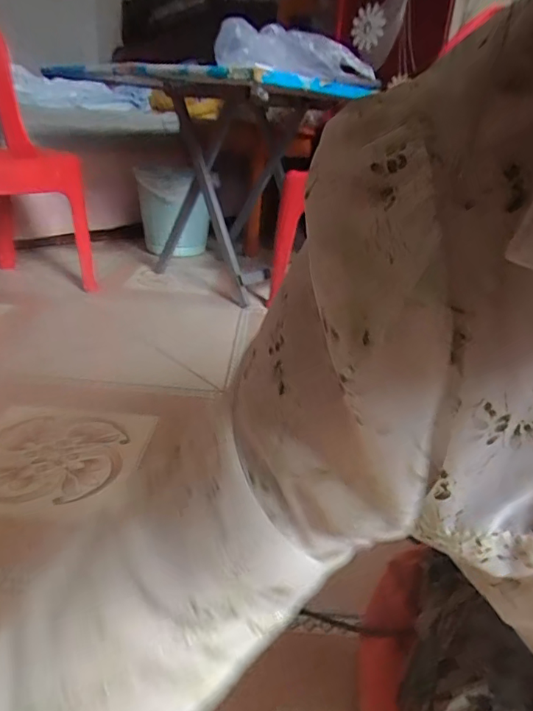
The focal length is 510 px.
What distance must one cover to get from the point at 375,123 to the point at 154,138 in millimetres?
1880

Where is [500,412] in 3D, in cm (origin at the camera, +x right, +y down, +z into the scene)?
(7.3, 1.8, 15.9)

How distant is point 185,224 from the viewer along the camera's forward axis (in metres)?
1.40

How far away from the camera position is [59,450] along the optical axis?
27.66 inches

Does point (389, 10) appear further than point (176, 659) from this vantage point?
Yes

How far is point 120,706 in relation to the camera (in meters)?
0.24

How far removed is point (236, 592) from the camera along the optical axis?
22.2cm

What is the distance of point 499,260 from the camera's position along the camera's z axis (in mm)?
148

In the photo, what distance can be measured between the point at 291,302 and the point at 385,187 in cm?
6.1

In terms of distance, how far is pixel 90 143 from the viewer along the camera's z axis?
1674 millimetres

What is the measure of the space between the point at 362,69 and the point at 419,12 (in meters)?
0.39

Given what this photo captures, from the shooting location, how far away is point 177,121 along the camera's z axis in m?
1.81

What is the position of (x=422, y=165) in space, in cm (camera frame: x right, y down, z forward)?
(4.6, -5.6, 14.9)

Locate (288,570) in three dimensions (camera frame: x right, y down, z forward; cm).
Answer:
(0.9, 9.1, 21.6)

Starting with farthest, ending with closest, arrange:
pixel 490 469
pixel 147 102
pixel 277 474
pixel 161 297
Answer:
1. pixel 147 102
2. pixel 161 297
3. pixel 277 474
4. pixel 490 469

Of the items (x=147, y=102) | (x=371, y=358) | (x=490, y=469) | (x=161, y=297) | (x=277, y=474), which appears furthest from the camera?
(x=147, y=102)

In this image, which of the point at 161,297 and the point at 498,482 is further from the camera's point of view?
the point at 161,297

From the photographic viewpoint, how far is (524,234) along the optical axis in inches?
5.50

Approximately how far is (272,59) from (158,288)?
2.049 feet

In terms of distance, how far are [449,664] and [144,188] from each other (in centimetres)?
155.8

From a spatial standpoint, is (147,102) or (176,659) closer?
(176,659)

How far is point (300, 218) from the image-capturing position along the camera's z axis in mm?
1177

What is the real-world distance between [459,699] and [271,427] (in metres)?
0.19
